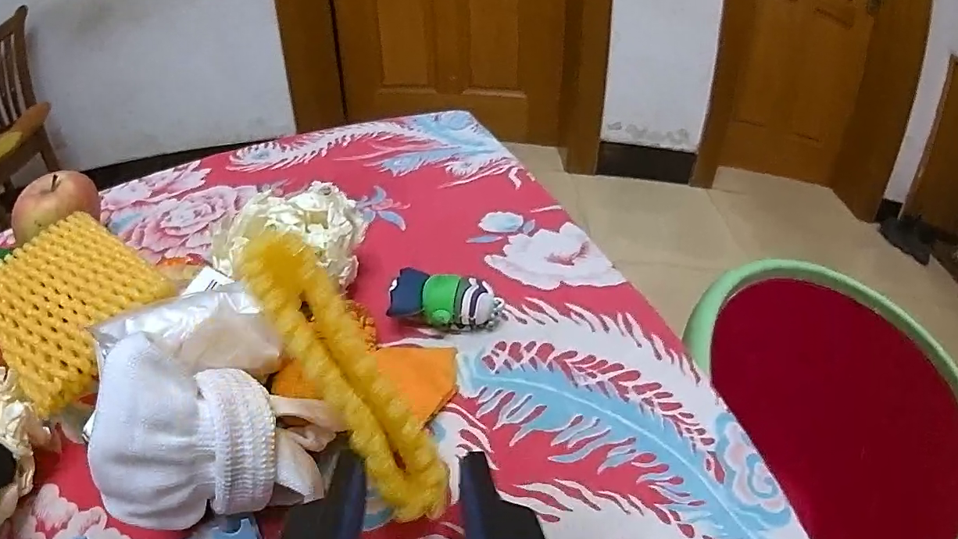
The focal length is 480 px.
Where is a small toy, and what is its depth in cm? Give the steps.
Position in the image: (447, 301)
Edges: (389, 292), (501, 309)
Size in pixels = √((501 - 389)² + (309 - 292)²) = 113 px
Actual size ≈ 4.8 cm
Depth = focal length × actual size / size in pixels = 480 × 4.8 / 113 = 20.4 cm
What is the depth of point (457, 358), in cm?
19.7
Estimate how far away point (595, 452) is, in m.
0.16
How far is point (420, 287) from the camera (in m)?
0.20
